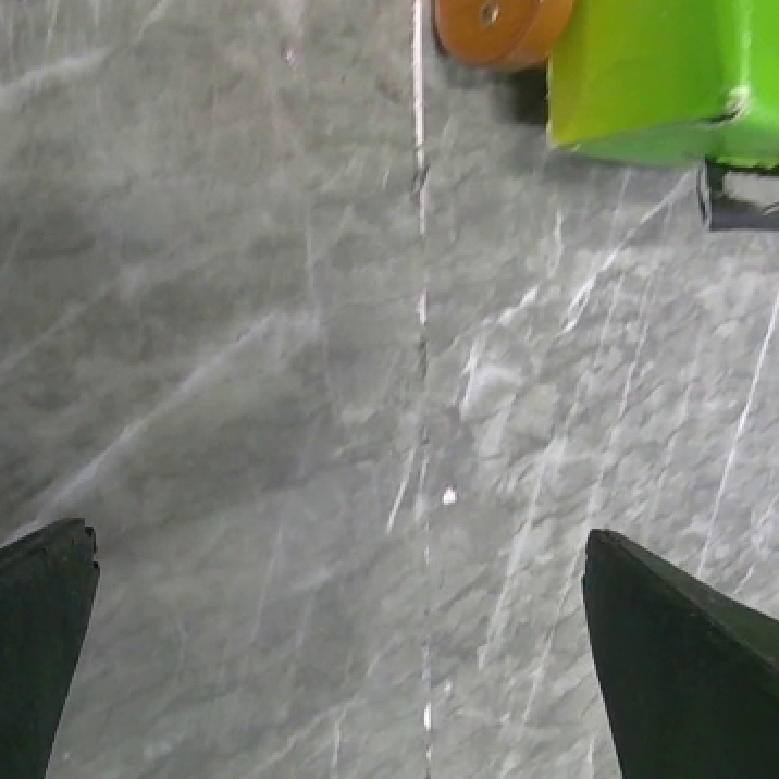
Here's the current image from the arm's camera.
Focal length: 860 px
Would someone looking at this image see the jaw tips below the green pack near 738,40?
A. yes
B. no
A. yes
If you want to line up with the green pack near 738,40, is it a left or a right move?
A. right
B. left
A. right
